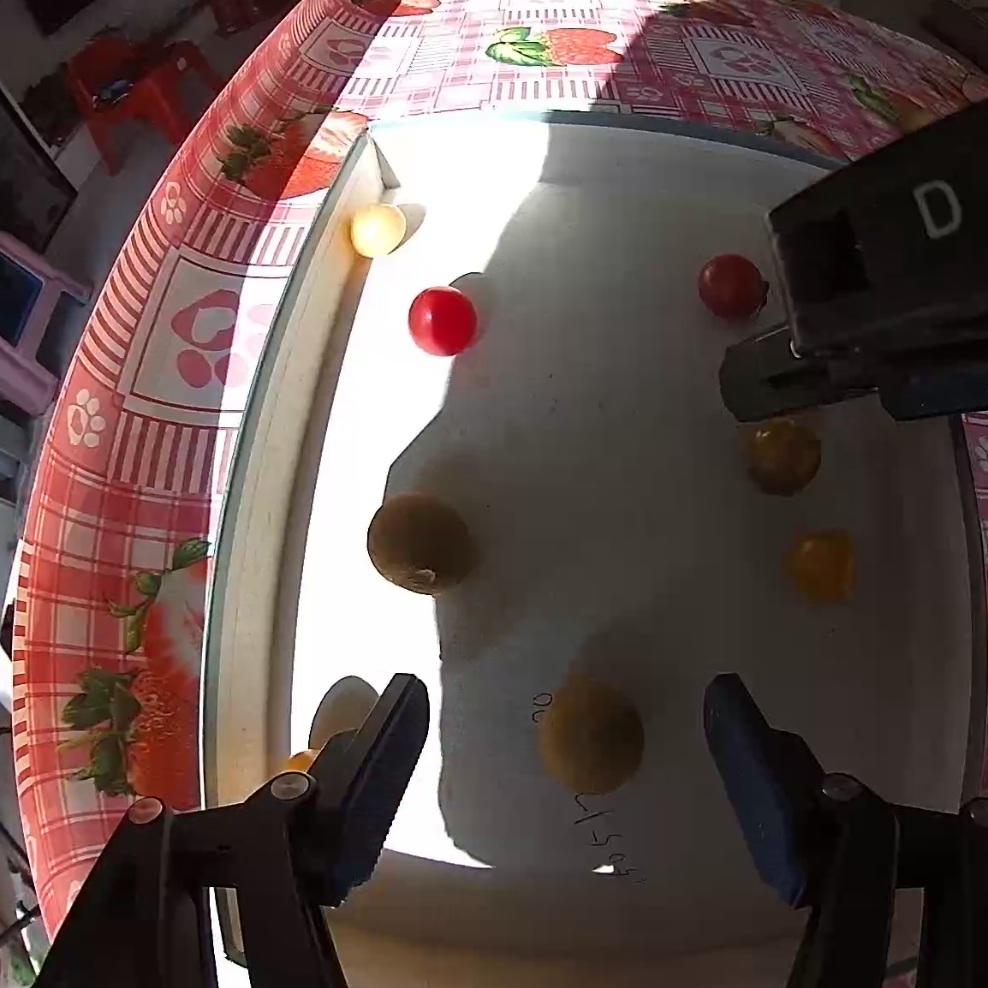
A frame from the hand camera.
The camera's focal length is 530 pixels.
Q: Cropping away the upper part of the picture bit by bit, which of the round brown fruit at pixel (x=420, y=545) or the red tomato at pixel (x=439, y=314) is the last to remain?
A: the round brown fruit
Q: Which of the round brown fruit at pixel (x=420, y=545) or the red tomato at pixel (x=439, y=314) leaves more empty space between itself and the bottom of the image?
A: the red tomato
